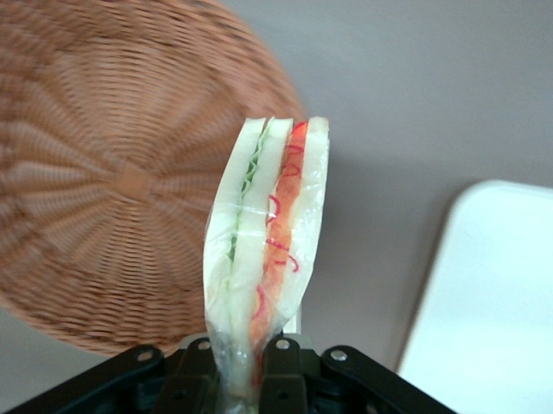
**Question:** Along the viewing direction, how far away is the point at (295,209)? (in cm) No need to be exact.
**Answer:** 14cm

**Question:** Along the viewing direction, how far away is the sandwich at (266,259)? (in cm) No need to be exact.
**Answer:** 13cm

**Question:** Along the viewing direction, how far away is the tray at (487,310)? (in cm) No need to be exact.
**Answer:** 32cm

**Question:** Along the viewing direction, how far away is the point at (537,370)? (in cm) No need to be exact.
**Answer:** 34cm

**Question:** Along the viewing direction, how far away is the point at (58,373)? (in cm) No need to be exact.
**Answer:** 36cm

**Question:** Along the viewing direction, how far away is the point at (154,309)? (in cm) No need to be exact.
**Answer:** 30cm

